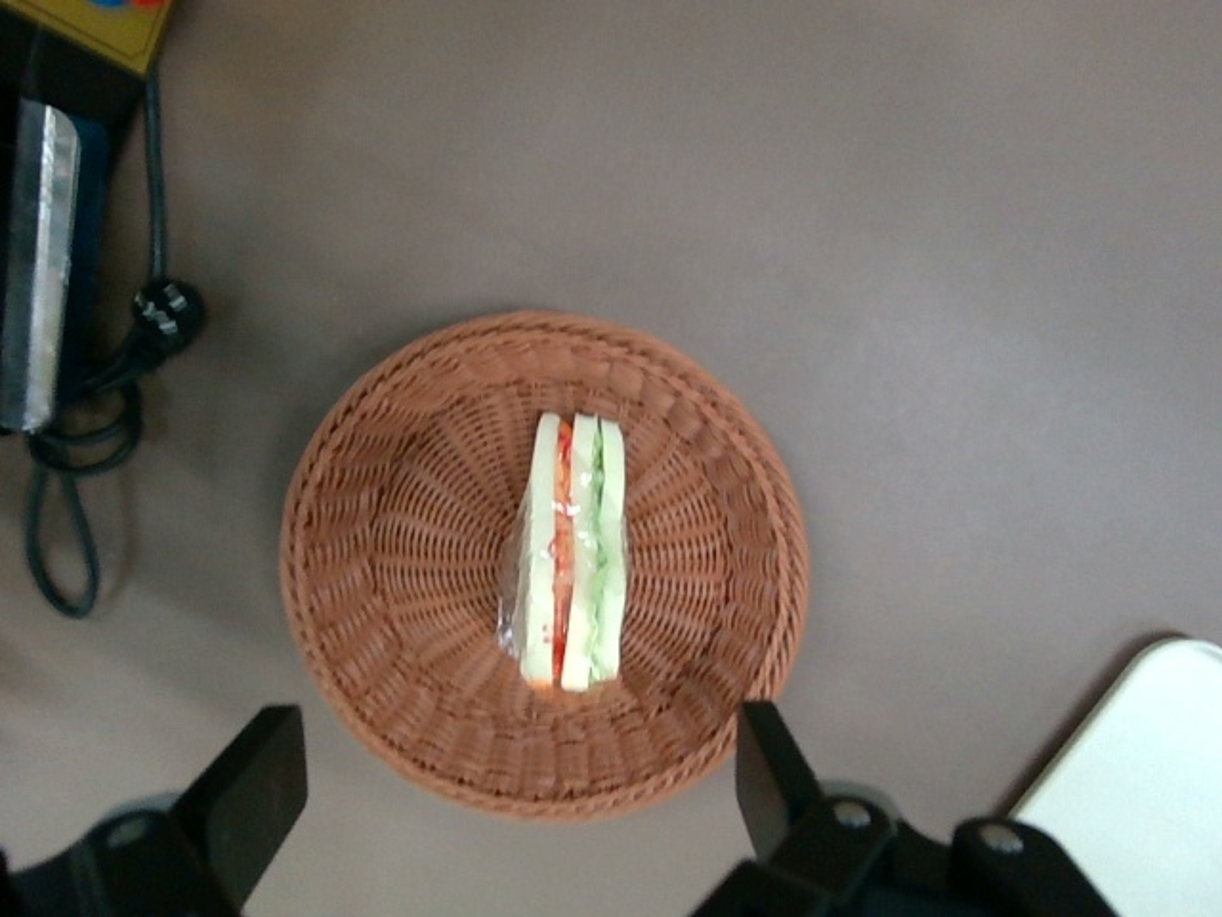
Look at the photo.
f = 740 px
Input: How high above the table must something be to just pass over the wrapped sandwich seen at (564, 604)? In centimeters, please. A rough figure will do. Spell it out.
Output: Thirteen centimetres.
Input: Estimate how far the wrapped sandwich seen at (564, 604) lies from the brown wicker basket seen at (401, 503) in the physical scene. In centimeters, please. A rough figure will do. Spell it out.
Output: Fifteen centimetres.
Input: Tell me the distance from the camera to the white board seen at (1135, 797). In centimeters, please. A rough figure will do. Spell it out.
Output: Forty-seven centimetres.
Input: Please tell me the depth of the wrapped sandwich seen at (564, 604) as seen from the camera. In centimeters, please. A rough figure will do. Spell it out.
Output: Thirty-five centimetres.
